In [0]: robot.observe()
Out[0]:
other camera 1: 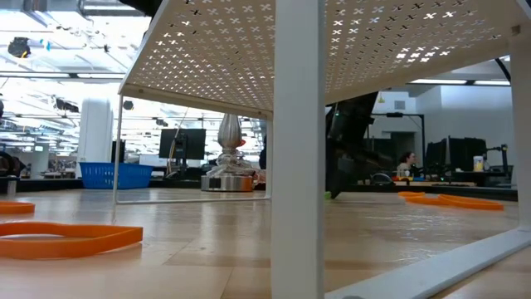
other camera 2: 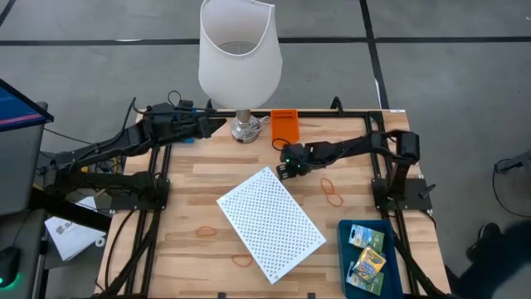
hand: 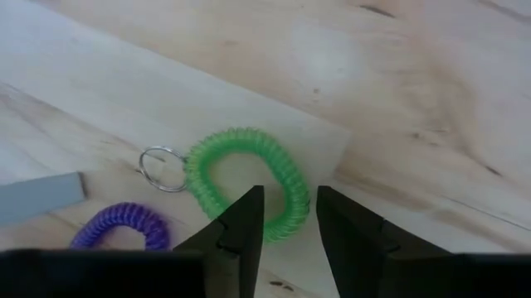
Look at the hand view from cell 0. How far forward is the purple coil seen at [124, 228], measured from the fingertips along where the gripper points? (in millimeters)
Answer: 5
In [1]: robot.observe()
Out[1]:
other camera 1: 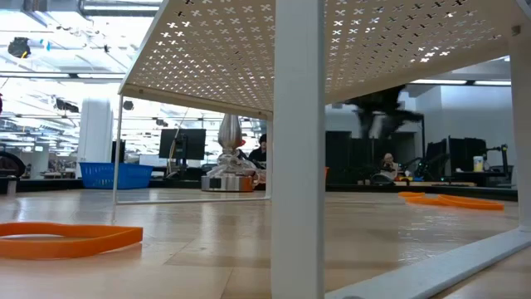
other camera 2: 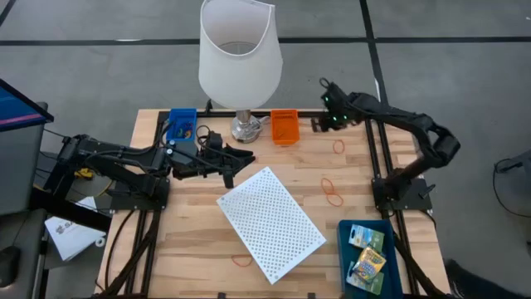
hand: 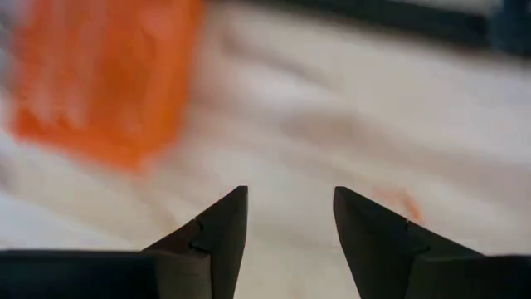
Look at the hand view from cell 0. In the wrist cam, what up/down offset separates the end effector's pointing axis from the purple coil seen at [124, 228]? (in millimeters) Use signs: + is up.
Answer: -20
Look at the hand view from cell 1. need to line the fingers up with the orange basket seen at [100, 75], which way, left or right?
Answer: left
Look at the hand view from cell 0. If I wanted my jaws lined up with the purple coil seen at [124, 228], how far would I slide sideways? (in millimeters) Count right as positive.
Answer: -74
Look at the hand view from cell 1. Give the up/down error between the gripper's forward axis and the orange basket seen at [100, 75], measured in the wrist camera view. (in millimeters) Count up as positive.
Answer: 35
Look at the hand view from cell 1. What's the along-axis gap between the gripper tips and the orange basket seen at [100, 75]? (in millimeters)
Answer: 149
